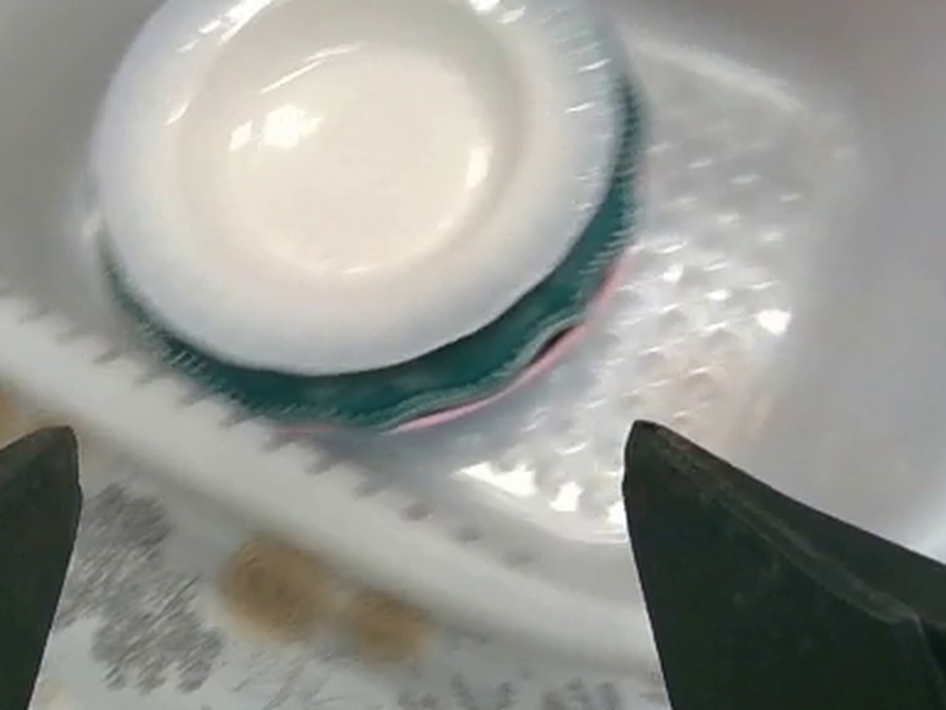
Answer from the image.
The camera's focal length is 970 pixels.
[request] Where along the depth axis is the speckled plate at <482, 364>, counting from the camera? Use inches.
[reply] 12.3
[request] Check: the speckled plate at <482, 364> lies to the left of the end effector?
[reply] No
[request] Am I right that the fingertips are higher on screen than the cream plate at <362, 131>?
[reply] No
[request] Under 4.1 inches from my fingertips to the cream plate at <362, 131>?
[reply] No
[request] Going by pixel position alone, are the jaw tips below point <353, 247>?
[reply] Yes
